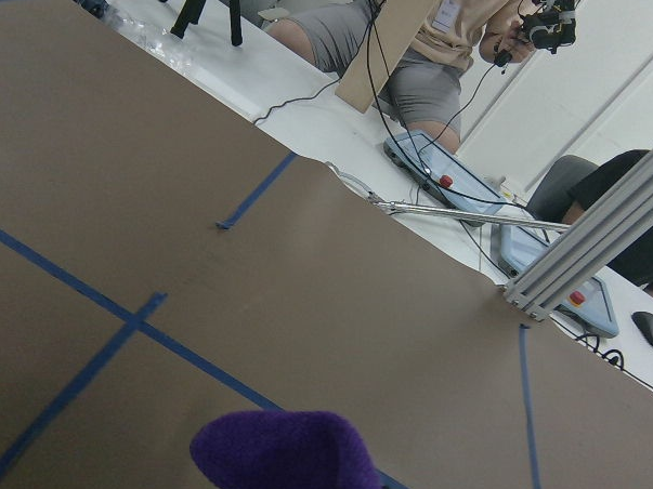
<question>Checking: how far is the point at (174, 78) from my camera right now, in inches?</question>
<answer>about 28.0 in</answer>
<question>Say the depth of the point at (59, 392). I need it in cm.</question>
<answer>about 33.9 cm</answer>
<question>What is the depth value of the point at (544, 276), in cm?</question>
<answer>about 69.5 cm</answer>
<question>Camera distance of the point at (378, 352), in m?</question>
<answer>about 0.523 m</answer>
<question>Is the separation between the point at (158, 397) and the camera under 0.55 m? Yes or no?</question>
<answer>yes</answer>
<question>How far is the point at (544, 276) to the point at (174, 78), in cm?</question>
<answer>about 58.6 cm</answer>
